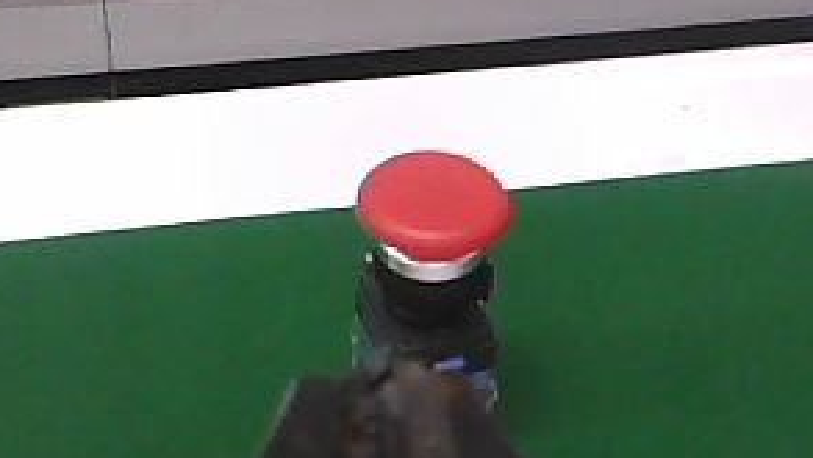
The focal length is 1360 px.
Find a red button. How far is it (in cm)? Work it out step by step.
Location: (434, 206)
Edges: (359, 205), (509, 205)
Span in the image = 509 - 359 = 150 px
True span ≈ 3.6 cm
Distance = focal length × true span / span in the image = 1360 × 3.6 / 150 = 32.6 cm
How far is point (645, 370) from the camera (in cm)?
38.9
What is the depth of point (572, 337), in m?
0.400
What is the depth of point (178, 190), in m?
0.552
